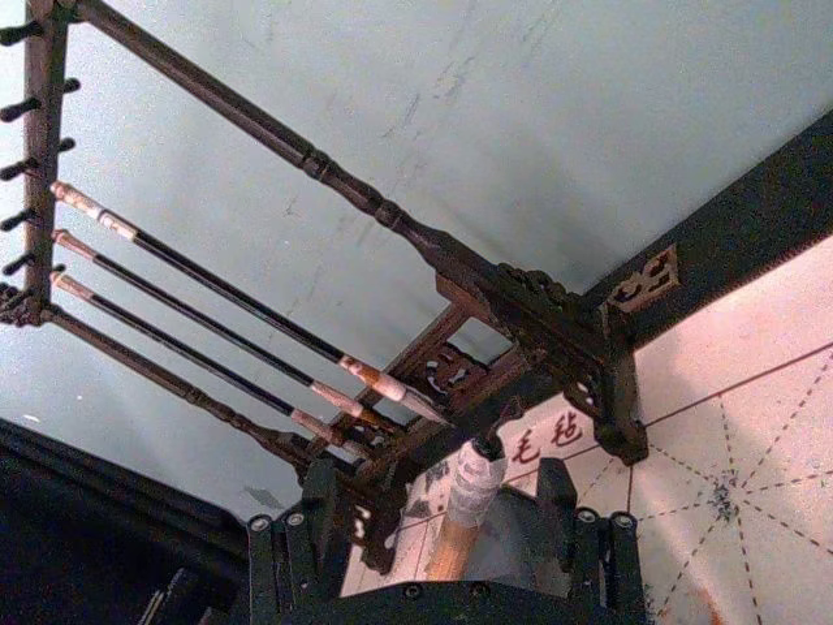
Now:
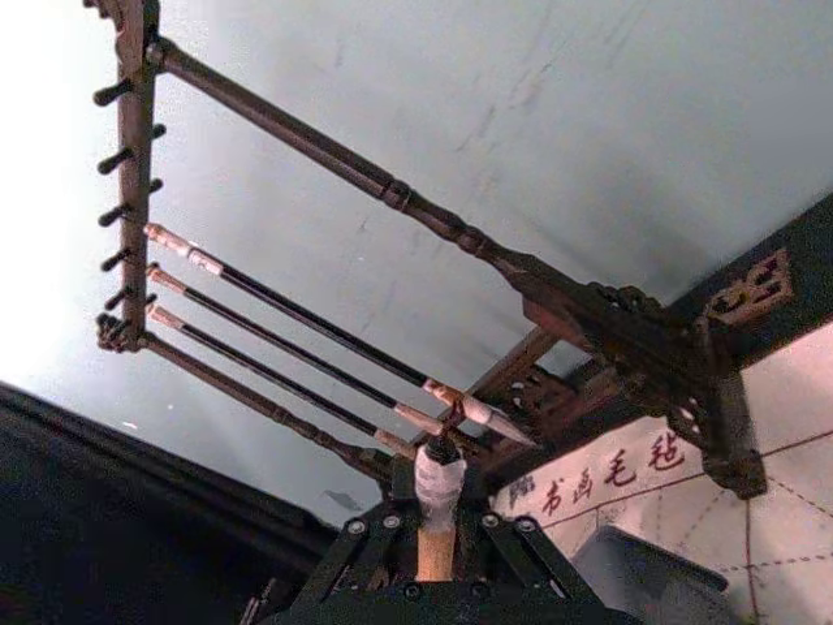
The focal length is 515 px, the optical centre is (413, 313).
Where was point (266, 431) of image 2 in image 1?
[183, 424]
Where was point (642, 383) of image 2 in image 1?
[543, 357]
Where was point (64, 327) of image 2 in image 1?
out of view
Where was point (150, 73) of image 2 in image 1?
[62, 18]
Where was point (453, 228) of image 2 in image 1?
[370, 200]
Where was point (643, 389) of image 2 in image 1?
[544, 363]
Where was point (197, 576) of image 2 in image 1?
[99, 579]
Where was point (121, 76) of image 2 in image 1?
[29, 16]
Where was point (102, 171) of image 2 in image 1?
[4, 118]
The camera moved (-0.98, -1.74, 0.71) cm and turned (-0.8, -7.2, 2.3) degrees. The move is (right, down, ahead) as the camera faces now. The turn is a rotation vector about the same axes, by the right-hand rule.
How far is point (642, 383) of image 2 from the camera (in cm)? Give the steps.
Same point in image 1: (543, 357)
Lens distortion: small
Corrected for the turn = (543, 357) rotated by (0.8, 7.2, -2.3) degrees = (616, 345)
Parallax in y = 345 − 383 = -38 px
Pixels from centre = 345 − 313 = 32 px
Depth = (focal length × move down − pixels from centre × move ahead) ÷ parallax = (515 × (-1.74) − 32 × 0.71) ÷ (-38) = (-896.1 − 22.72) ÷ (-38) = -918.82 ÷ (-38) = 24.2 cm
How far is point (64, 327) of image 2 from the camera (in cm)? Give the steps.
Same point in image 1: out of view, so can't triangulate
Estimated depth ≈ 70.9 cm
